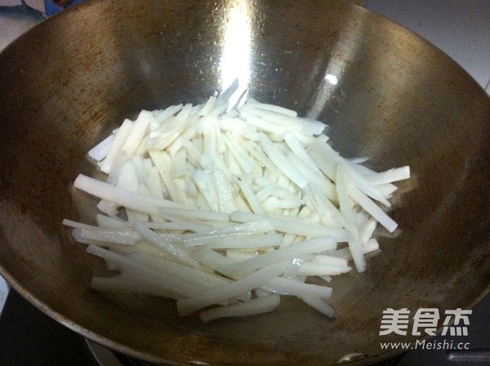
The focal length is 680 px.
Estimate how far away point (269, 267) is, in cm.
33.9
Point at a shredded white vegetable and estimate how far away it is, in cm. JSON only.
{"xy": [229, 207], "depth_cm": 36.8}
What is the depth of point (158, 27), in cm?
40.7
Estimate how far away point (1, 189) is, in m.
0.319
